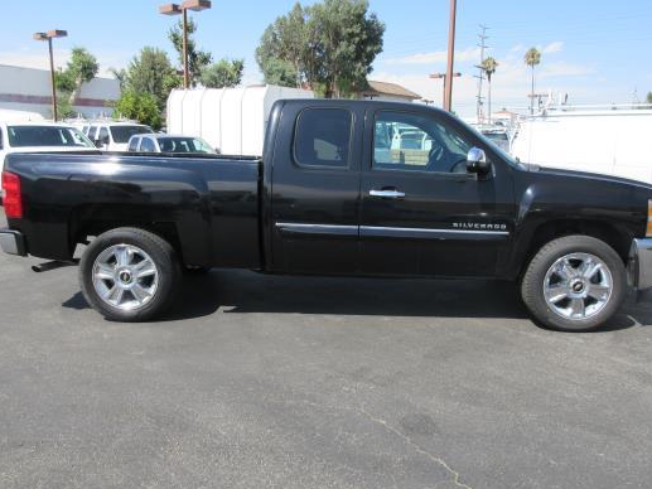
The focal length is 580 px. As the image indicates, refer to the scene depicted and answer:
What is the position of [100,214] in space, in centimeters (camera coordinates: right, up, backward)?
(-191, 25, -495)

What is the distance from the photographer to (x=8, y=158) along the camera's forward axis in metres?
4.91

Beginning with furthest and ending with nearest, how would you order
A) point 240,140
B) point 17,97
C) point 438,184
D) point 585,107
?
point 17,97 → point 240,140 → point 585,107 → point 438,184

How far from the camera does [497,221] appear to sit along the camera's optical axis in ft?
15.1

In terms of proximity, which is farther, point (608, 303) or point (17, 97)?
point (17, 97)

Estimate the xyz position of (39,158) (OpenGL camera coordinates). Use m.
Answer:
(-2.38, 0.72, -4.86)

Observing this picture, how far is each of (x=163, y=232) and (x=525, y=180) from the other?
306 cm

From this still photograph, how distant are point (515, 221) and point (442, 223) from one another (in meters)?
0.59

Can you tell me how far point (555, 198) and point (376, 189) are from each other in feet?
4.73

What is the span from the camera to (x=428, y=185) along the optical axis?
4587mm

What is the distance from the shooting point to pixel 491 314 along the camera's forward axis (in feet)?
17.2

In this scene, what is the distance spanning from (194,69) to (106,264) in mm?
43804

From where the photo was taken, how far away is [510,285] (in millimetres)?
6243

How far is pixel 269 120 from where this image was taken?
4.81 meters

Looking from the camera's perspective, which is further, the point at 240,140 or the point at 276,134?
the point at 240,140

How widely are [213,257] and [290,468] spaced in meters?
2.38

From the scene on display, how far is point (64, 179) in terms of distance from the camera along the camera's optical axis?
479 cm

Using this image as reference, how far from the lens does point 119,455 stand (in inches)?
116

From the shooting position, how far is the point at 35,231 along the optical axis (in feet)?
16.1

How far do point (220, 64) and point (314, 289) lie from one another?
140 feet

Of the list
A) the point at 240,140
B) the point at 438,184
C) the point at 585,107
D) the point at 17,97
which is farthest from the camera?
the point at 17,97

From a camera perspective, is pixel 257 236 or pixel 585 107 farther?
pixel 585 107

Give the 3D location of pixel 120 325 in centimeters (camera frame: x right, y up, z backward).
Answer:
(-171, -68, -488)
